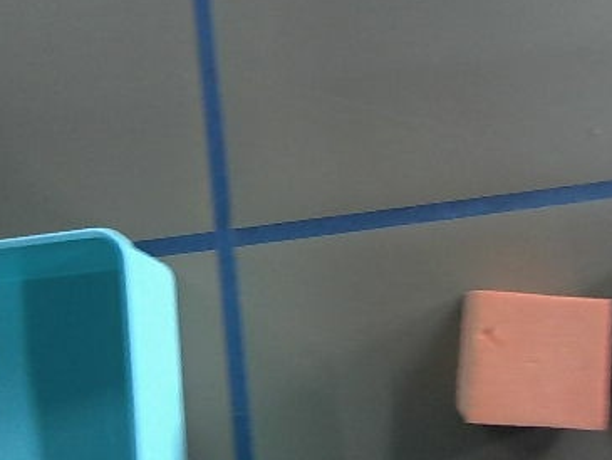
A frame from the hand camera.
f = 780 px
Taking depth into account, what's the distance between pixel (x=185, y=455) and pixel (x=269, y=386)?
0.057 meters

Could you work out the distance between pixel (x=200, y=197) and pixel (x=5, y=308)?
0.120 meters

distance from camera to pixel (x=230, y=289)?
0.431 meters

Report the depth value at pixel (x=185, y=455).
0.424 meters

